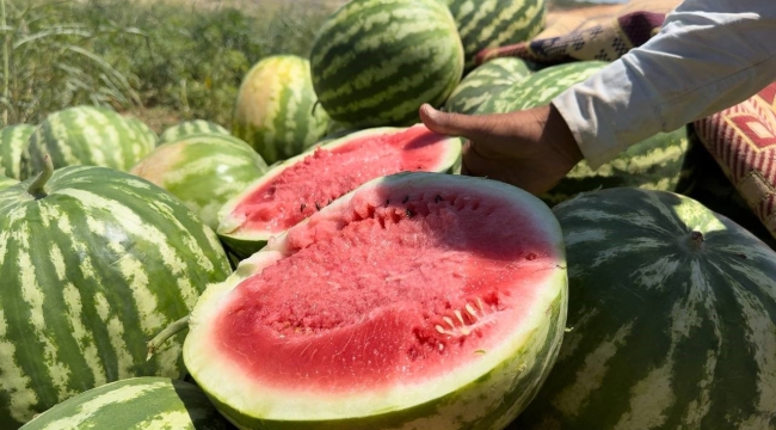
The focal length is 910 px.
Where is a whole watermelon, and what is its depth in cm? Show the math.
Position in the image: (203, 171)
Opposite edges: (130, 171), (264, 171)
Span in the image = 264 - 130 = 134 px
True span ≈ 24.0 cm
Depth = focal length · true span / span in the image = 910 · 24.0 / 134 = 163.0 cm
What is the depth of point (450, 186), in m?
1.150
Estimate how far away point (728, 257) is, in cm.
117.4
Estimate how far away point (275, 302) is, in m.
1.089
